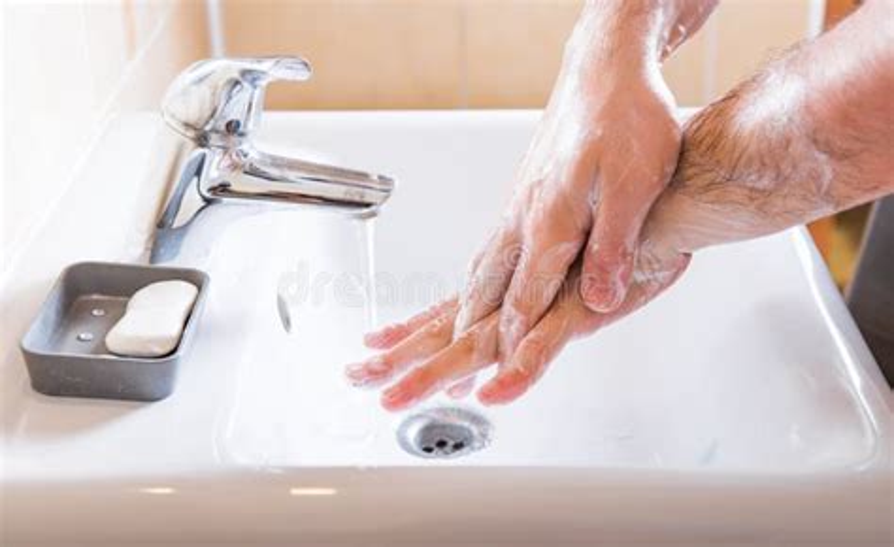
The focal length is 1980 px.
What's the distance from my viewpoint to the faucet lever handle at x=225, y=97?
about 3.9 ft

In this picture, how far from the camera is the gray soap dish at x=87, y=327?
about 3.7 ft

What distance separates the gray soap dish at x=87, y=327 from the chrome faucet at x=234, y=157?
about 0.5 ft

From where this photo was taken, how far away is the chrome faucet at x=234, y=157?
about 4.0 ft

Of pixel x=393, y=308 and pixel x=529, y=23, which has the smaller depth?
pixel x=393, y=308

